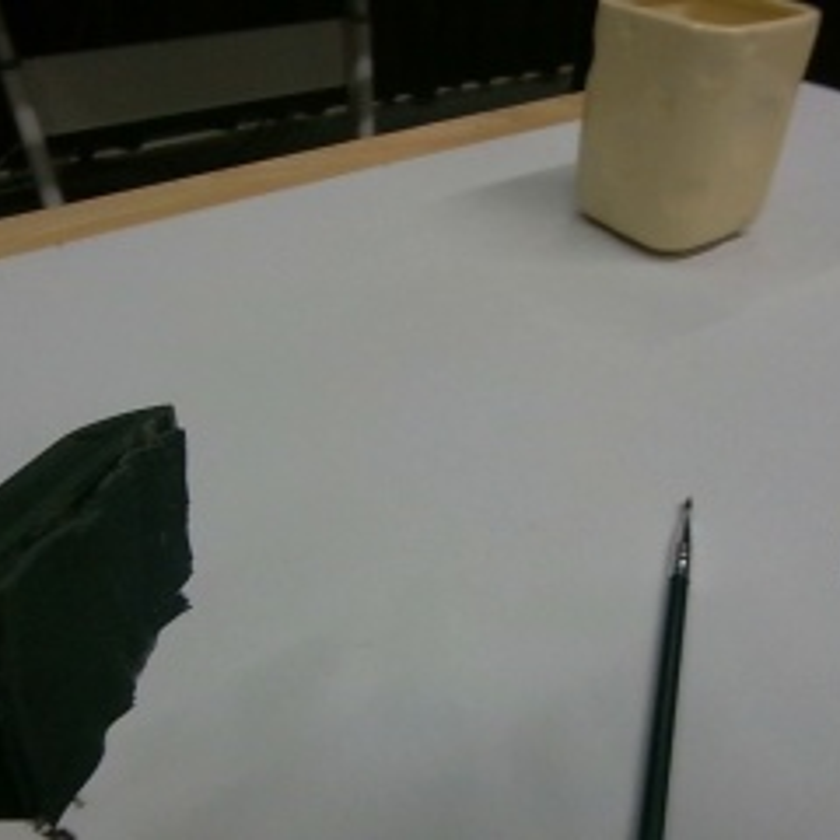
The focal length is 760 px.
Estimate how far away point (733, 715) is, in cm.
19.9
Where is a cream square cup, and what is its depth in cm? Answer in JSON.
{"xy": [698, 61], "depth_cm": 33.0}
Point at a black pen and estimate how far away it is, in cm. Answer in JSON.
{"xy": [666, 691], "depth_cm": 20.1}
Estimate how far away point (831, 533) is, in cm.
25.0
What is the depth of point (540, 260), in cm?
38.7
